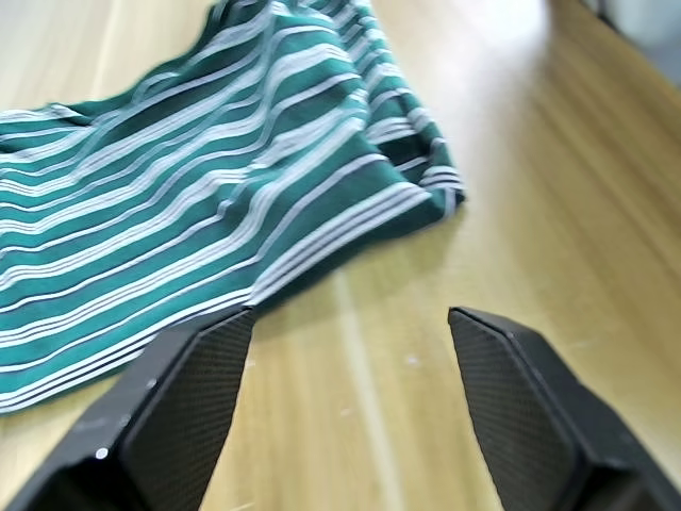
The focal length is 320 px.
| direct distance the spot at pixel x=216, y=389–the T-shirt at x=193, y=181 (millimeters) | 141 |
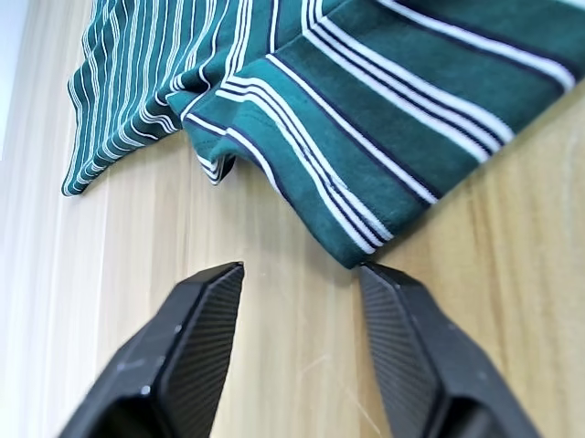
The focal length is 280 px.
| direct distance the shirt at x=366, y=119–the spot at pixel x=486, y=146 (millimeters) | 34 |
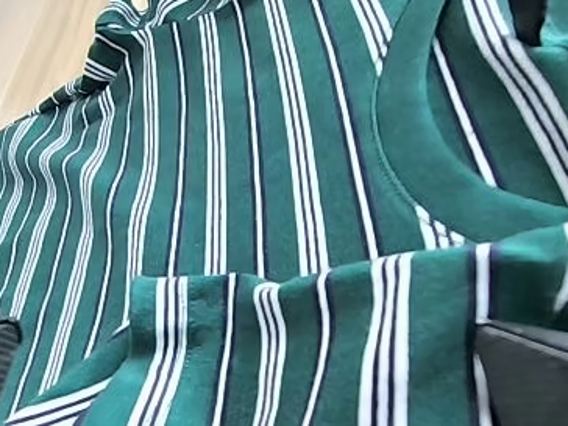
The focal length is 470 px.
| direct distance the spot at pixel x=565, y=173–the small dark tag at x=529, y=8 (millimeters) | 65 |
